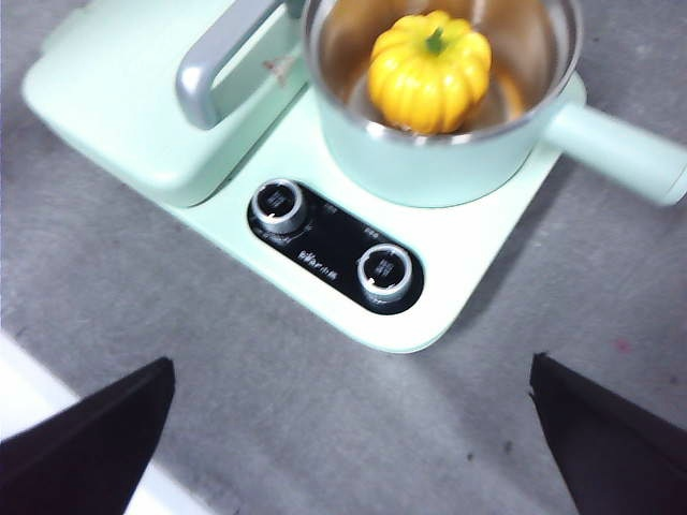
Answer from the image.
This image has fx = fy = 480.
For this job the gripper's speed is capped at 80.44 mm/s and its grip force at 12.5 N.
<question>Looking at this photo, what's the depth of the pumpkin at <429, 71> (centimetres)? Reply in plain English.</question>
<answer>In this image, the depth of the pumpkin at <429, 71> is roughly 30.5 cm.</answer>
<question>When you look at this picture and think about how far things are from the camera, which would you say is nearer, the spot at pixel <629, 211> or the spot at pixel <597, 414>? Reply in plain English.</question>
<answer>Of the spot at pixel <629, 211> and the spot at pixel <597, 414>, nearest the camera position is the spot at pixel <597, 414>.</answer>
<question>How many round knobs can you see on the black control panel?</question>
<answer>There are two round knobs on the black panel.</answer>
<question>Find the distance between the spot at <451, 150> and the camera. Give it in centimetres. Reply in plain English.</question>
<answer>The spot at <451, 150> has a depth from the camera of 25.9 cm.</answer>
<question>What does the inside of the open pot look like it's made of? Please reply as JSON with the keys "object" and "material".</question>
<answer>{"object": "inside of the pot", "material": "metal"}</answer>
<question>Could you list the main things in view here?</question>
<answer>I can see a pale green cooking appliance with knobs, an open pot with a handle, a small yellow-orange pumpkin, a pale green lidded piece with a grey handle, a grey surface and dark gripper fingers.</answer>
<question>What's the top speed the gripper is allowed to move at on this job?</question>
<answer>The gripper's speed is capped at 80.44 mm/s.</answer>
